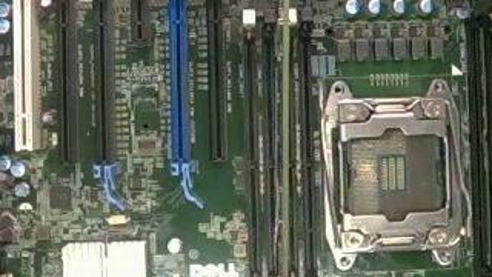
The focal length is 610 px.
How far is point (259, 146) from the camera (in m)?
0.334
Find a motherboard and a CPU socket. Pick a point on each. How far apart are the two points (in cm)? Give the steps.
Motherboard: at (223, 108), depth ≈ 33.4 cm
CPU socket: at (391, 157), depth ≈ 33.4 cm
Difference in the image plane ≈ 9.6 cm
Depth difference = 33.4 - 33.4 = 0.0 cm
Total distance = sqrt(difference in the image plane^2 + depth difference^2) = sqrt(9.6^2 + 0.0^2) = 9.6 cm
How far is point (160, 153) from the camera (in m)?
0.333
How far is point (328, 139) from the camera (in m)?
0.334
